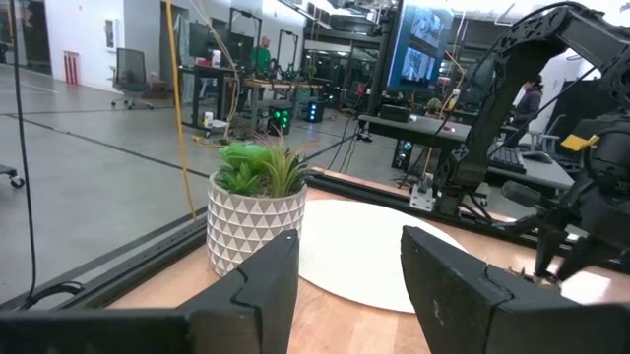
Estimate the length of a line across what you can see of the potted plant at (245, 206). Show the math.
Actual size ≈ 12.2 cm
Endpoints: (208, 205), (303, 209)
Size in pixels = √((303 - 208)² + (209 - 205)²) = 95 px
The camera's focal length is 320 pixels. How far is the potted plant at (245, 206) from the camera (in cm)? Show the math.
Distance = focal length × actual size / size in pixels = 320 × 12.2 / 95 = 41.1 cm
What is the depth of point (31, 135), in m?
3.366
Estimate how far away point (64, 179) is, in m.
2.523
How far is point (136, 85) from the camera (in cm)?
526.8
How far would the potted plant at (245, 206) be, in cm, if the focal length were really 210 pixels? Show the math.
Distance = focal length × actual size / size in pixels = 210 × 12.2 / 95 = 27.0 cm
